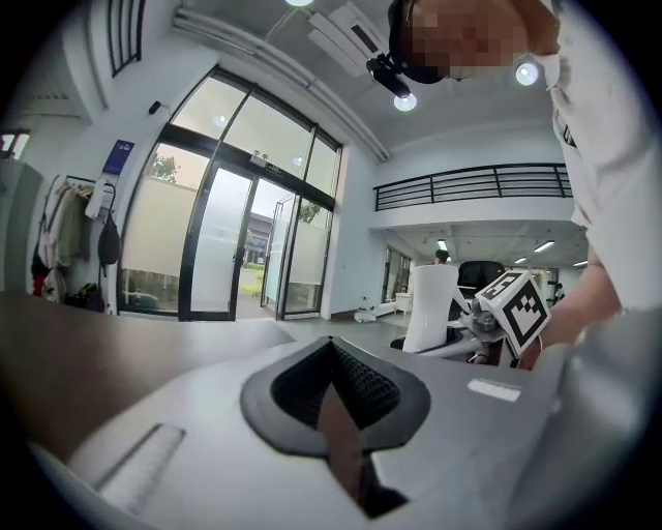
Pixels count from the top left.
Need depth of pixel [450, 206] from the camera.
2.72 m
Which is nearer to us in this shot, pixel [317, 325] or pixel [233, 264]?
pixel [233, 264]
Depth comparison between pixel [286, 321] and pixel [402, 245]: which is farther?
pixel [402, 245]
